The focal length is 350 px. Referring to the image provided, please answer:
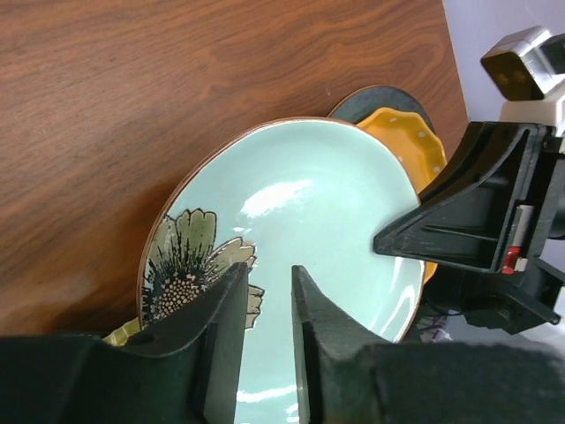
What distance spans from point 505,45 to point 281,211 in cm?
18.7

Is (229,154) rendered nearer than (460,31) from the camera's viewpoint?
Yes

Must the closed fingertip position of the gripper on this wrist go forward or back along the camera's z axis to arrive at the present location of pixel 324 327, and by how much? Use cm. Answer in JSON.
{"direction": "back", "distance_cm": 6.8}

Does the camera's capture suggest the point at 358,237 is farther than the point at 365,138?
Yes

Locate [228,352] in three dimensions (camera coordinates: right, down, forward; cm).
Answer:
(-1.8, 4.0, 10.0)

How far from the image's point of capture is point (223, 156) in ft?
0.565

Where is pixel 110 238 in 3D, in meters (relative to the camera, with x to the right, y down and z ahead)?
(-0.125, 0.016, 0.240)

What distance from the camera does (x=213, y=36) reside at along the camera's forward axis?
0.279 metres

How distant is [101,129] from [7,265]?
102 millimetres

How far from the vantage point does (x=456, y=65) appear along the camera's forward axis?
0.518 m

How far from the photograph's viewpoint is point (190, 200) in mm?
170

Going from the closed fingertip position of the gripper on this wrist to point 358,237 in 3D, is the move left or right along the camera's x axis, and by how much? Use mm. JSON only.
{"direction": "right", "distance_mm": 57}

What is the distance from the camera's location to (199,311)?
0.299ft

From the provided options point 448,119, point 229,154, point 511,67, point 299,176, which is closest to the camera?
point 229,154

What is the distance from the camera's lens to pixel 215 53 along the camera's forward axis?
11.04 inches

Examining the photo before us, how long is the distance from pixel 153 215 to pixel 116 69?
0.346 feet

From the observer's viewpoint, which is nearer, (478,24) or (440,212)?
(440,212)

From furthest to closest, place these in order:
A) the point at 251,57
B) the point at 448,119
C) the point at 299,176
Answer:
the point at 448,119 > the point at 251,57 > the point at 299,176

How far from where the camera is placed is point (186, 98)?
0.878ft

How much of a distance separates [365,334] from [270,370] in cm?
16.3

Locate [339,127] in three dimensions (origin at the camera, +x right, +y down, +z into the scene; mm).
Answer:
(29, -50, 197)

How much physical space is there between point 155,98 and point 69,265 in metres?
0.131

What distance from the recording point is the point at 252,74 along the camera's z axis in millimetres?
303

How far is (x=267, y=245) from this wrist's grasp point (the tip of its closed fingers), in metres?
0.060

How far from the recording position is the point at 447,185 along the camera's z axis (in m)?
0.246

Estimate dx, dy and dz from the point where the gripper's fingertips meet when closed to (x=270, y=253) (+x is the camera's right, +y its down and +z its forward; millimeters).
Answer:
(-3, -1, 62)

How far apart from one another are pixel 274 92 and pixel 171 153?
0.115 metres
